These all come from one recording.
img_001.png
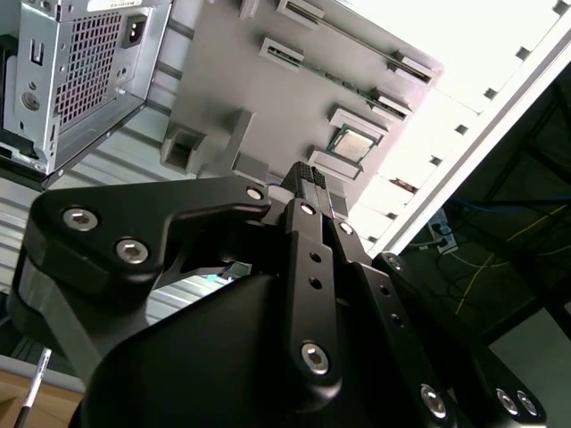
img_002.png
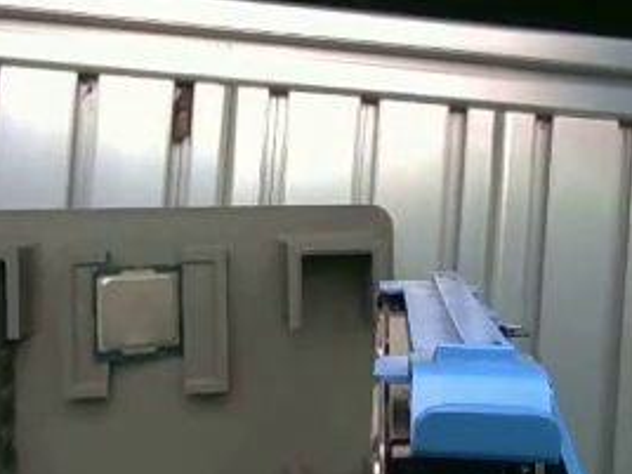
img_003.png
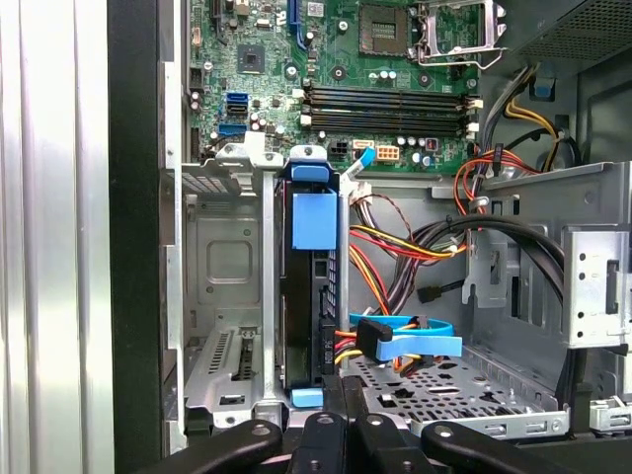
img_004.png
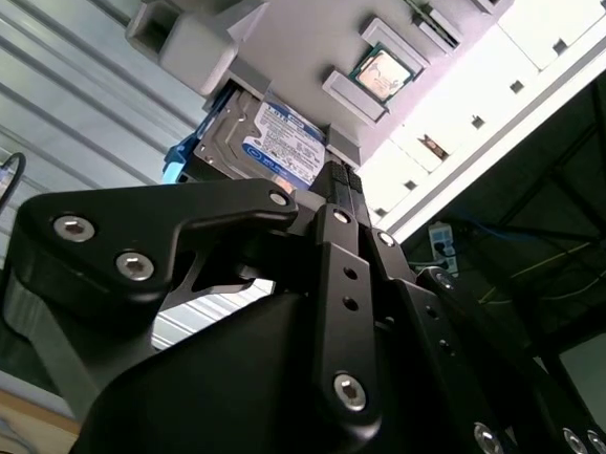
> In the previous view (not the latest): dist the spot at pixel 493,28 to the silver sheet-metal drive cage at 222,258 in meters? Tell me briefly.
roughly 0.294 meters
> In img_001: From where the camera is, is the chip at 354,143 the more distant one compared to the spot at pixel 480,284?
Nope
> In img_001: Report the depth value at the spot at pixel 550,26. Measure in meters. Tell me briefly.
Estimated at 0.303 meters.
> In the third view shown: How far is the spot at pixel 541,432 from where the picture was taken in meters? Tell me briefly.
Depth: 0.192 meters.
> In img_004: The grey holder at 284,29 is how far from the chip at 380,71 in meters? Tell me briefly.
Estimated: 0.080 meters.
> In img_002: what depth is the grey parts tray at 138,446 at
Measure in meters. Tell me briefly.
That's 0.396 meters.
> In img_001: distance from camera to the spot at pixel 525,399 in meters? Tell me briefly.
Approximately 0.085 meters.
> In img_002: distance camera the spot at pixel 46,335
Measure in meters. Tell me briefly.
It's roughly 0.390 meters from the lens.
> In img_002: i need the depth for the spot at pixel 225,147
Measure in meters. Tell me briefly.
Close to 0.407 meters.
